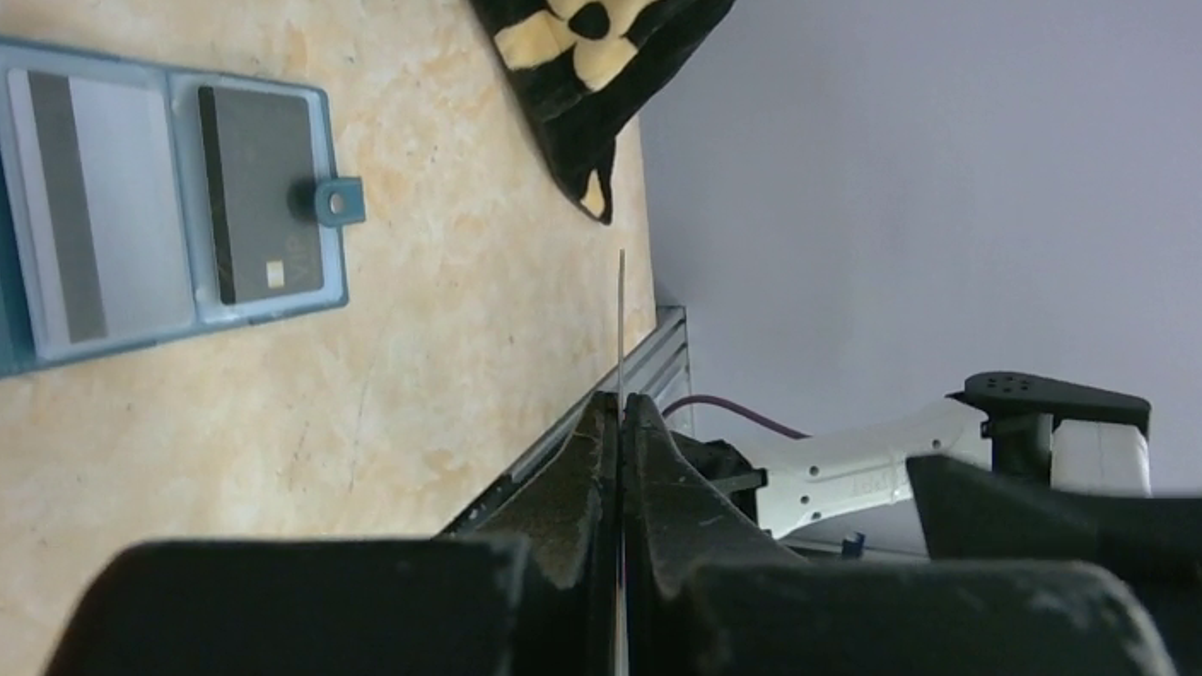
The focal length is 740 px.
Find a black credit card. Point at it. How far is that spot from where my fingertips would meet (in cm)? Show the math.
Where the fingertips would meet: at (622, 410), depth ≈ 14.9 cm
Black credit card: at (255, 122), depth ≈ 30.0 cm
Forward = object depth - fingertip depth = 30.0 - 14.9 = 15.1 cm
Right of the fingertips ≈ -15.0 cm
Down from the fingertips ≈ -9.8 cm
Distance = √(forward² + right² + down²) = √(15.1² + (-15.0)² + (-9.8)²) = 23.4 cm
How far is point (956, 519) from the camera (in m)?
0.24
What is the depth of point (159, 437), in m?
0.28
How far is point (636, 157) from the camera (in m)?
0.73
